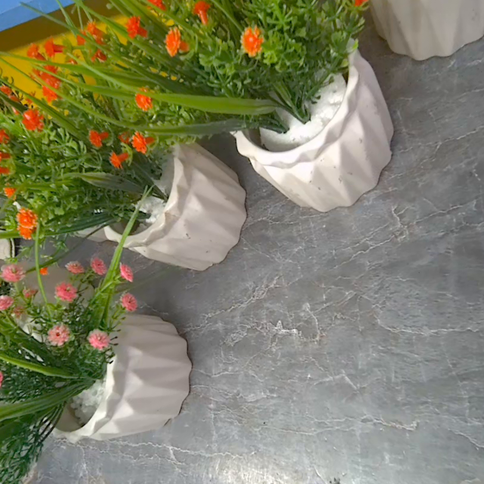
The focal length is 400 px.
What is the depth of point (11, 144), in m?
0.232
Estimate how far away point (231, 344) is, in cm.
31.9
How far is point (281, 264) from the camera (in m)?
0.308
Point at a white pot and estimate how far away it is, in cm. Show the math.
Pixel: (191, 236)
Opposite edges: (169, 264), (222, 163)
Apparent span = √((222 − 169)² + (264 − 163)²) = 114 px
Physical span ≈ 8.0 cm
Distance from the camera = focal length × physical span ÷ apparent span = 400 × 8.0 ÷ 114 = 28.1 cm
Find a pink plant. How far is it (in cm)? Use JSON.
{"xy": [60, 333], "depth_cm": 20.5}
